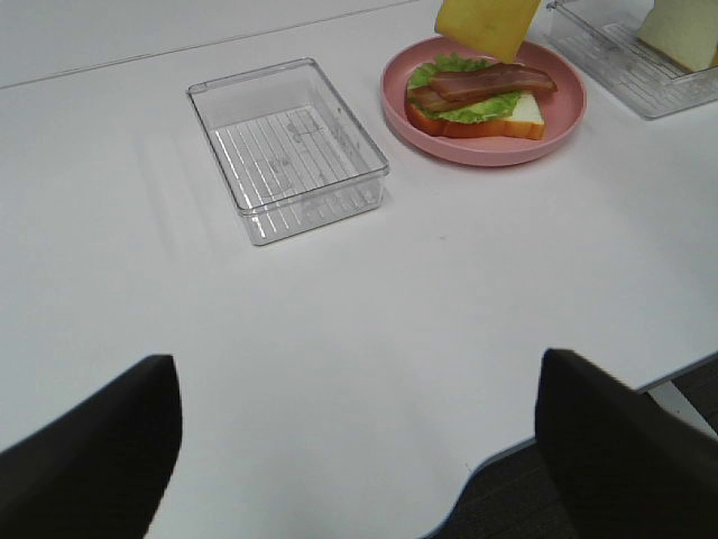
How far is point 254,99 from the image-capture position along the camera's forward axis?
22.65 inches

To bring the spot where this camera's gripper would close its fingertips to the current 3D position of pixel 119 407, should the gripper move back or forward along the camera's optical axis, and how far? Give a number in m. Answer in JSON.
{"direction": "back", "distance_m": 0.028}

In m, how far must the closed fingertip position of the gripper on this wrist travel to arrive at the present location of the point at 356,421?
0.264

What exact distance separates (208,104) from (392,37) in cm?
26.6

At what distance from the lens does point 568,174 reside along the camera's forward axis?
53.0 cm

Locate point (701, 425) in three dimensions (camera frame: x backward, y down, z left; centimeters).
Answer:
(-106.4, 34.3, -65.7)

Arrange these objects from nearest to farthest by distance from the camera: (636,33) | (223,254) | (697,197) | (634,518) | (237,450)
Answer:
(634,518), (237,450), (223,254), (697,197), (636,33)

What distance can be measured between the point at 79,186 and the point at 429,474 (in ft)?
1.315

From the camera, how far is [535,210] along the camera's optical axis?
19.62 inches

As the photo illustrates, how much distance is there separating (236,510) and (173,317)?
154mm

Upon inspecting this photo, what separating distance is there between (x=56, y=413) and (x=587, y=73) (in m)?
0.619

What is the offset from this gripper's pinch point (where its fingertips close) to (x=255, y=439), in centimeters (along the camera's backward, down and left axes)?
(-24.2, 9.5, 6.6)

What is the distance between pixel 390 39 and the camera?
693mm

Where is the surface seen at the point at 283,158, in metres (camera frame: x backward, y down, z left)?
(-0.546, -0.085, 0.073)

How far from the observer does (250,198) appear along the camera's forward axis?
510mm

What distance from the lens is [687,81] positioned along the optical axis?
0.559m

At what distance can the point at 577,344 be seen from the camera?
16.08 inches

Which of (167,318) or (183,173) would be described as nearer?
(167,318)

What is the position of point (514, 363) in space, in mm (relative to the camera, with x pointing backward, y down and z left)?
(-398, 85, -113)

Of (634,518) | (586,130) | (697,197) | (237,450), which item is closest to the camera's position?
(634,518)

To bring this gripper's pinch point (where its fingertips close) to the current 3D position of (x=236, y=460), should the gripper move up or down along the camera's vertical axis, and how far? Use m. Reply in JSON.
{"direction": "down", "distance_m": 0.105}

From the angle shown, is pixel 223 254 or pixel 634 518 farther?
pixel 223 254

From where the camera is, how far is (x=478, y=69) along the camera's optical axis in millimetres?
596

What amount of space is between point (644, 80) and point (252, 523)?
0.543 m

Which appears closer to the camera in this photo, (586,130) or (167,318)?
(167,318)

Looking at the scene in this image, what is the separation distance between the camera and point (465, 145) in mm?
551

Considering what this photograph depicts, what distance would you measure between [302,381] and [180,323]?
0.351 ft
